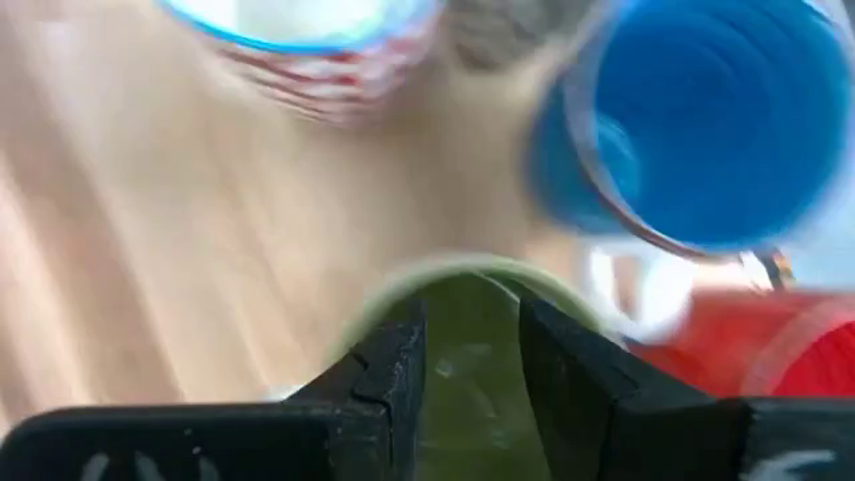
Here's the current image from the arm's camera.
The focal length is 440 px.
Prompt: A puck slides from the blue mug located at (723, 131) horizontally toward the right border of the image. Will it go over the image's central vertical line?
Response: no

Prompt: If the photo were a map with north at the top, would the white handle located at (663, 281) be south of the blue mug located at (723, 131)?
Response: yes

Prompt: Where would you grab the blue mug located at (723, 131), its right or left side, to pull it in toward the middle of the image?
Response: left

